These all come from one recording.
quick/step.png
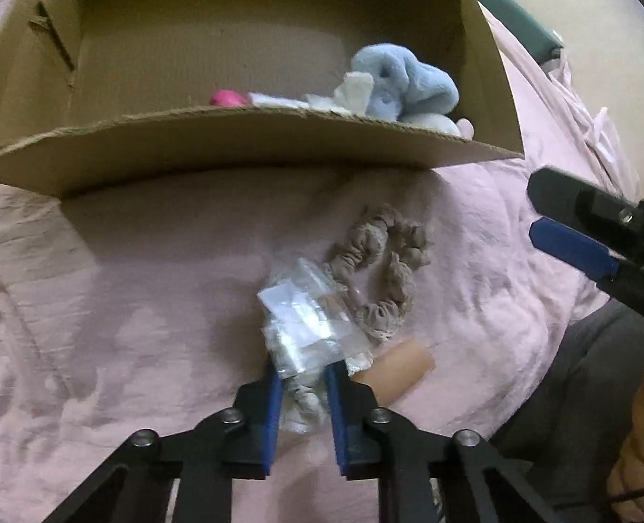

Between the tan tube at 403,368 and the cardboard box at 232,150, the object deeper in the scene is the tan tube.
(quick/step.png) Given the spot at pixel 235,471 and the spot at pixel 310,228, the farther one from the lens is the spot at pixel 310,228.
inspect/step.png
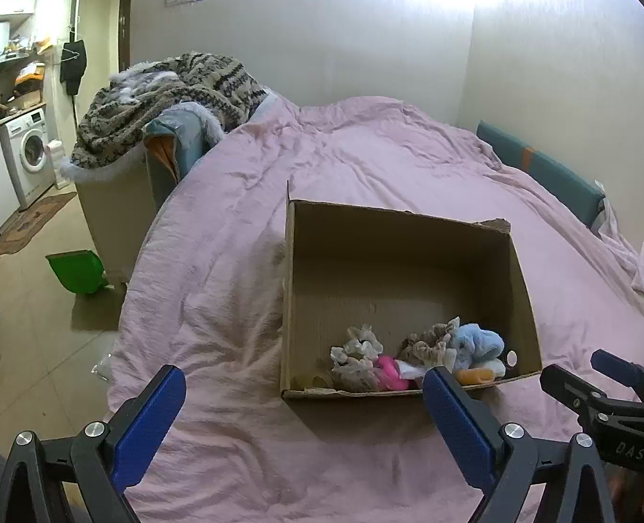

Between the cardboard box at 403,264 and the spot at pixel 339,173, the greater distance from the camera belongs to the spot at pixel 339,173.
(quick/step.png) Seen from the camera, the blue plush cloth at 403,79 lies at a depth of 14.0 cm.
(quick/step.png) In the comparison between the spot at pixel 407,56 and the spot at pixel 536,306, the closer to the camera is the spot at pixel 407,56.
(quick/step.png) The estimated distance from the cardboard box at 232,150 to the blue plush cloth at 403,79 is 10.5 cm.
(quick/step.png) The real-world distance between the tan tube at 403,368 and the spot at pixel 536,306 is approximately 17.4 cm.
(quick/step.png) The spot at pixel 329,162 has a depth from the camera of 17.8 cm.
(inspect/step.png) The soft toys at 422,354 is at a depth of 28.6 cm.
